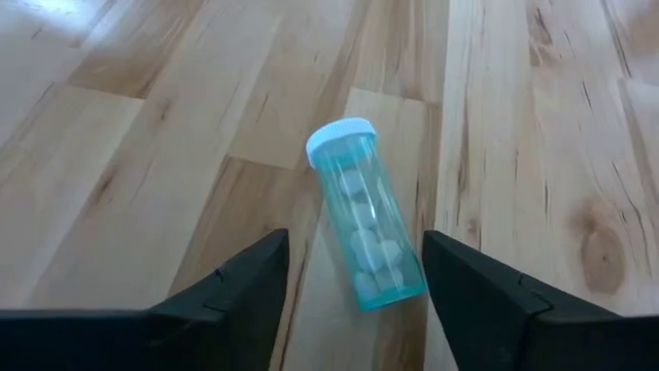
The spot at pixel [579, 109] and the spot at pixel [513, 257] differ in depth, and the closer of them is the spot at pixel [513, 257].
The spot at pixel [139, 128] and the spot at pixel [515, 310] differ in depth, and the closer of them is the spot at pixel [515, 310].
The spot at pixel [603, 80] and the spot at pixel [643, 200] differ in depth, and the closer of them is the spot at pixel [643, 200].
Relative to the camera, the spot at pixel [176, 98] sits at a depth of 6 in.
